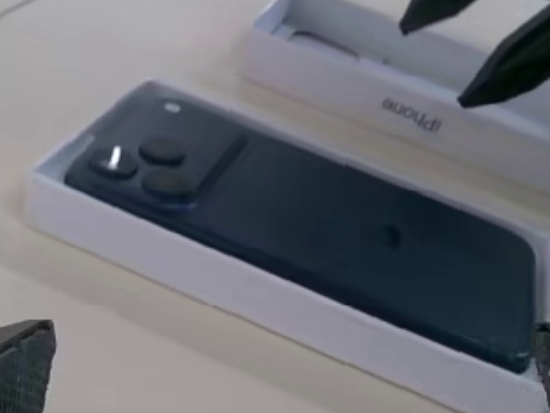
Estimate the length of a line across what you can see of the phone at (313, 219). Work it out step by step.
Physical span ≈ 15.8 cm
Edges: (91, 128), (534, 311)
Apparent span = sqrt((534 - 91)^2 + (311 - 128)^2) = 479 px
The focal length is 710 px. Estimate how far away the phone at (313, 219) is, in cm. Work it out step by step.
Depth = focal length * physical span / apparent span = 710 * 15.8 / 479 = 23.4 cm
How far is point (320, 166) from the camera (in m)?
0.263
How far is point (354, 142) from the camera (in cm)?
34.7
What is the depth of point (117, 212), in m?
0.212
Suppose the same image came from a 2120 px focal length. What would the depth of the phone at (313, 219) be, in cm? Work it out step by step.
Depth = focal length * physical span / apparent span = 2120 * 15.8 / 479 = 69.9 cm
